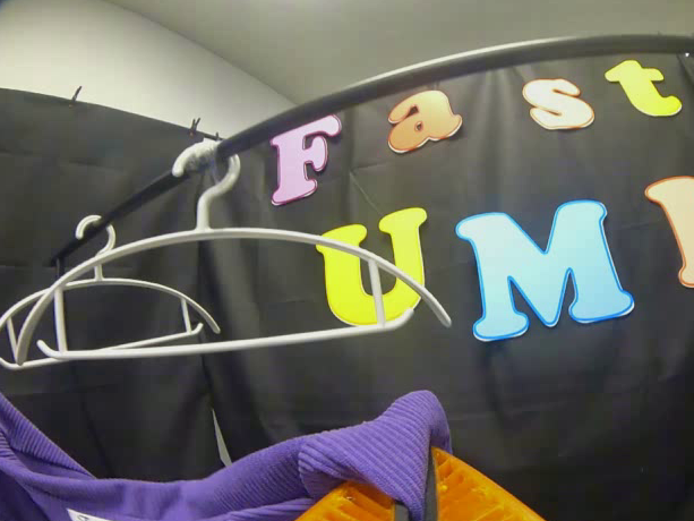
<question>the depth at the spot at x=497, y=74? Use inches. Use a full sentence.</question>
<answer>In this image, the depth of the spot at x=497, y=74 is roughly 34.5 inches.</answer>
<question>Depth estimate for the spot at x=309, y=143, please. Use inches. Use a full sentence.</question>
<answer>The estimated depth of the spot at x=309, y=143 from the camera is 44.7 inches.</answer>
<question>Not the pixel distance, the real one: how far is the spot at x=645, y=324 from the spot at x=340, y=417? Use inches. Use a full sentence.</question>
<answer>Going straight from the spot at x=645, y=324 to the spot at x=340, y=417 covers 27.0 inches.</answer>
<question>In this picture, how far from the camera is the spot at x=187, y=399? Use inches. Tell me briefly.</question>
<answer>The scene depth at the spot at x=187, y=399 is 35.9 inches.</answer>
<question>Depth estimate for the spot at x=645, y=324, please. Use inches. Use a full sentence.</question>
<answer>The estimated depth of the spot at x=645, y=324 from the camera is 19.8 inches.</answer>
<question>What distance separates the spot at x=570, y=296 from the camera? Use inches. Use a full sentence.</question>
<answer>Relative to the camera, the spot at x=570, y=296 sits at a depth of 23.8 inches.</answer>
<question>If you stretched a string from the spot at x=570, y=296 straight to the spot at x=309, y=143, how long would it be? Use inches. Use a full sentence.</question>
<answer>Taking depth into account, the spot at x=570, y=296 and the spot at x=309, y=143 are 36.4 inches apart.</answer>
<question>In this photo, does the spot at x=340, y=417 lie less than 40 inches from the point the shot was taken from?</question>
<answer>Yep</answer>
